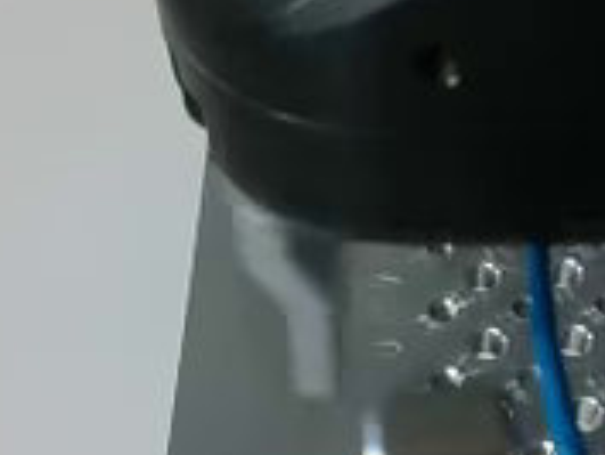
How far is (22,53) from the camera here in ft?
1.247

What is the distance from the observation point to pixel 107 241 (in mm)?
308

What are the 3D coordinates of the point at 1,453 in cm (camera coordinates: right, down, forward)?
(-7.4, 5.6, 26.5)

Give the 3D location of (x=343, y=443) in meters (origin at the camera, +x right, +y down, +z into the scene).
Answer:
(0.009, 0.047, 0.225)

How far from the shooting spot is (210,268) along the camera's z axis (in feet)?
0.860

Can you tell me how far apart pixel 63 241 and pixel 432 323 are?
122 mm

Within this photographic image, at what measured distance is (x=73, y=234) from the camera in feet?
1.027

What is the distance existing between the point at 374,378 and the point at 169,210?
0.103 m

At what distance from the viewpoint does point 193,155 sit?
1.076ft

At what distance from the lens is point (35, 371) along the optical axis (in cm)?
28.1

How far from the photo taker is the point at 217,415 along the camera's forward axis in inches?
9.21

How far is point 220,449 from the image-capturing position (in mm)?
228

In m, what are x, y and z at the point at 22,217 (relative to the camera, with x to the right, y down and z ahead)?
(-0.082, -0.002, 0.322)

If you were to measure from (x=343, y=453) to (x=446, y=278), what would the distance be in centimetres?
5.3

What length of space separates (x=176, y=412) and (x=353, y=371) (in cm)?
4.1

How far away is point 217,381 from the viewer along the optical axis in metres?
0.240

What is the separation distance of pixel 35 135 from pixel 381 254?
141 millimetres

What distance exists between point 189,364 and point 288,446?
3.3 cm
